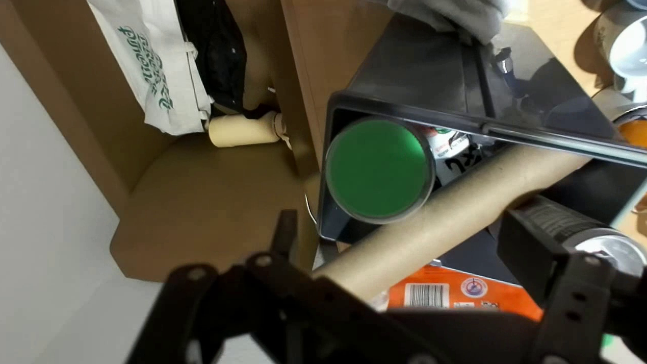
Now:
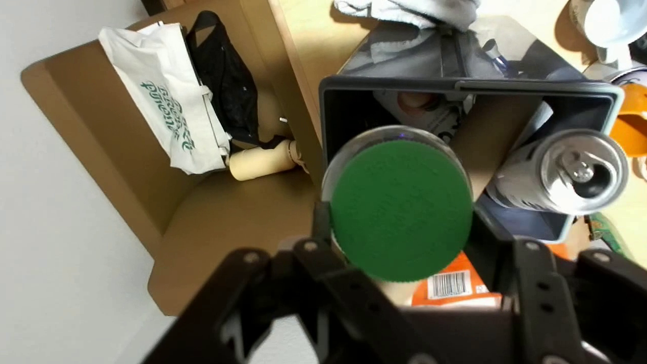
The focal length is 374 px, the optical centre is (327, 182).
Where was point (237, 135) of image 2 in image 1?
[220, 99]
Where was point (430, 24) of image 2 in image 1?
[448, 27]
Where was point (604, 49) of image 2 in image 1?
[623, 79]
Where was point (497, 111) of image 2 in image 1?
[521, 160]
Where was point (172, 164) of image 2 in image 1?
[146, 120]
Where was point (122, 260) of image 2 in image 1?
[84, 216]
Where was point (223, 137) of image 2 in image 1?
[205, 99]
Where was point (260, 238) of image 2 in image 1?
[234, 212]
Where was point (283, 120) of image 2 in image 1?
[271, 89]
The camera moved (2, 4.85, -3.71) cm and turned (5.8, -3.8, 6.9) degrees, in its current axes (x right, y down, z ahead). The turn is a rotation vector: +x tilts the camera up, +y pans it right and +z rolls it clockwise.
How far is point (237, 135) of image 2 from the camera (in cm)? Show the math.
Same point in image 1: (220, 99)
Lens distortion: small
Corrected for the turn = (220, 99) rotated by (-5.8, 3.8, -6.9) degrees = (241, 150)
Parallax in y = 150 - 135 = 15 px
Pixels from centre = 150 - 182 = -32 px
Depth = (focal length * move down - pixels from centre * move ahead) / parallax = (374 * 4.85 - (-32) * (-3.71)) / 15 = (1813.9 - 118.72) / 15 = 1695.18 / 15 = 113.0 cm
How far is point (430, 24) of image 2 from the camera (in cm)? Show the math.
Same point in image 1: (448, 27)
Lens distortion: small
Corrected for the turn = (448, 27) rotated by (-5.8, 3.8, -6.9) degrees = (454, 52)
Parallax in y = 52 - 24 = 28 px
Pixels from centre = 52 - 182 = -130 px
Depth = (focal length * move down - pixels from centre * move ahead) / parallax = (374 * 4.85 - (-130) * (-3.71)) / 28 = (1813.9 - 482.3) / 28 = 1331.6 / 28 = 47.6 cm
